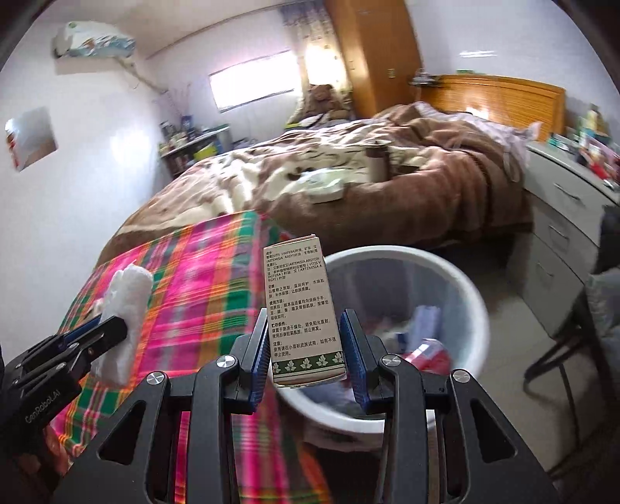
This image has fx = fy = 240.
Please work out how wide the small box at (x=302, y=309) is.
(1) 138 mm (2) 63 mm (3) 29 mm
3
